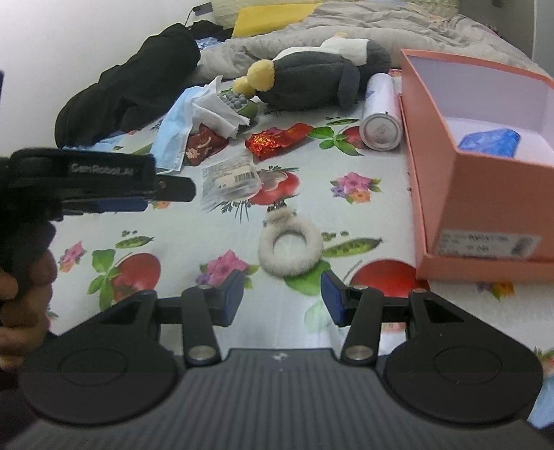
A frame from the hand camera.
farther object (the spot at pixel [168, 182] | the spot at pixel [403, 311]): spot at pixel [168, 182]
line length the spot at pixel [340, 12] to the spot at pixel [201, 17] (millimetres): 1440
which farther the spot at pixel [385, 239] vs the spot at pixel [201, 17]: spot at pixel [201, 17]
